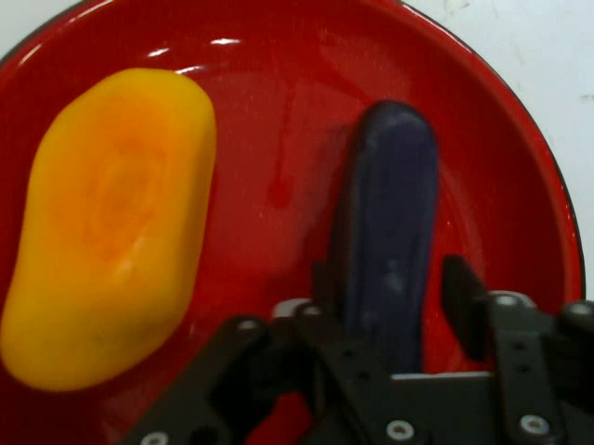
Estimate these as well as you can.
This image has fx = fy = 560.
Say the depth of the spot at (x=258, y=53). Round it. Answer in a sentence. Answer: It's 27 centimetres away.
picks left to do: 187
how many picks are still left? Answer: There are 187 picks left to do.
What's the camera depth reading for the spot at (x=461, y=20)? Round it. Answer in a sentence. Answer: I'd estimate 31 centimetres.
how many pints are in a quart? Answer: There are 2 pints in a quart.
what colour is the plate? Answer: The plate is red.
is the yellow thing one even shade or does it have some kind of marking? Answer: It has a blended orange patch on its upper part, fading into yellow around it.
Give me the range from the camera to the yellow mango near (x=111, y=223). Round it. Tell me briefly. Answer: Roughly 18 centimetres from the viewpoint.
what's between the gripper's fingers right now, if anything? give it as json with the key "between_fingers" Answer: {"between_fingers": "dark purple eggplant"}
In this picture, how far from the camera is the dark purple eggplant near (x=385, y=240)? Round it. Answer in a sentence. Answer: It's about 19 centimetres away.
